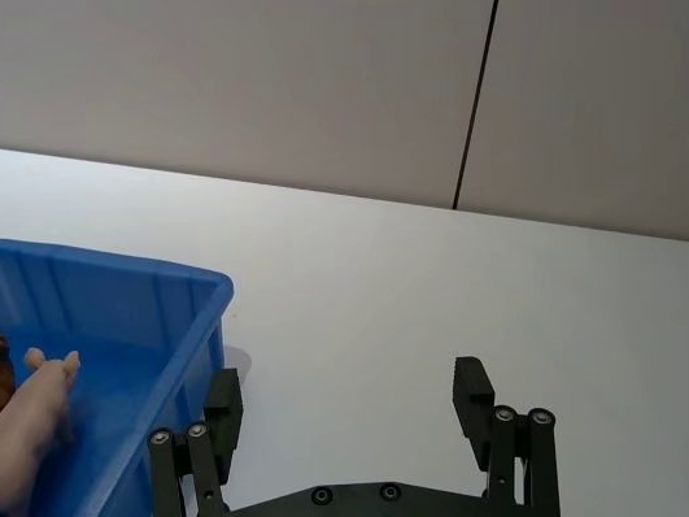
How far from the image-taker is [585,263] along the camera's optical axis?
0.478 metres

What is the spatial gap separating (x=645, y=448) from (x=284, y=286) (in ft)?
0.903

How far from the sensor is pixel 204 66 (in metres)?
0.508

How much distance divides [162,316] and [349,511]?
0.255 meters

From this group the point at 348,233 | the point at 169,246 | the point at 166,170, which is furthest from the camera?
the point at 166,170

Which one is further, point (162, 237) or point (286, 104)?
point (286, 104)

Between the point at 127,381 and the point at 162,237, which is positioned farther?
the point at 162,237

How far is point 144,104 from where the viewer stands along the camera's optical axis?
540 millimetres

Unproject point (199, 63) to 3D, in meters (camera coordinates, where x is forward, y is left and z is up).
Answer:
(0.507, 0.147, 0.198)

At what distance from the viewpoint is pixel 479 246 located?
1.605 ft

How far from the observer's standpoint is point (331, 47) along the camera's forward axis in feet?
1.566

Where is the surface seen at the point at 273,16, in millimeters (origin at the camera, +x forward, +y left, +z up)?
(471, 67, 227)

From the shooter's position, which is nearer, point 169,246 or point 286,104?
point 169,246

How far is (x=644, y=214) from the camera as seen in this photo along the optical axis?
0.515m

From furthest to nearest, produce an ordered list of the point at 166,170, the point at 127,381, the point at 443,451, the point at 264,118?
1. the point at 166,170
2. the point at 264,118
3. the point at 127,381
4. the point at 443,451

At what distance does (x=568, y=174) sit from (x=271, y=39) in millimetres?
319

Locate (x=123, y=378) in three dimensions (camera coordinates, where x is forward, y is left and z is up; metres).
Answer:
(0.333, 0.145, -0.079)

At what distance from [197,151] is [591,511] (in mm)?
482

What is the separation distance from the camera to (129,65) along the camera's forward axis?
0.519 meters

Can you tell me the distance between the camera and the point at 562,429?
32.8 cm

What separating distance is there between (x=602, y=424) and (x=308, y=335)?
0.205 meters

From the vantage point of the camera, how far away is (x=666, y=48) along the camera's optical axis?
43.0 centimetres

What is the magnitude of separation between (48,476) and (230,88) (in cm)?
38.1
